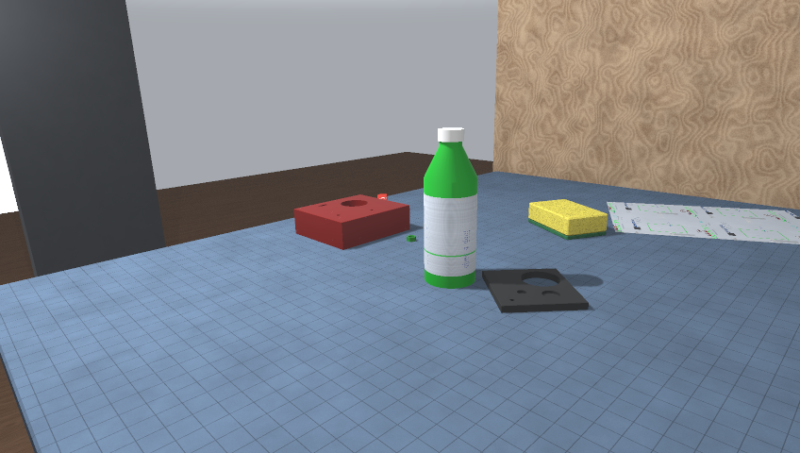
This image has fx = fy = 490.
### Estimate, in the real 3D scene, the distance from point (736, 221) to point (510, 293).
52.2 cm

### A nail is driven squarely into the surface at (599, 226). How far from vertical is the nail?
88 deg

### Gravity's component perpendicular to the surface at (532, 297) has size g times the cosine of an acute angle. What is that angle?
0 deg

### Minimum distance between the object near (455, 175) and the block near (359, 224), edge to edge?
15.2 cm

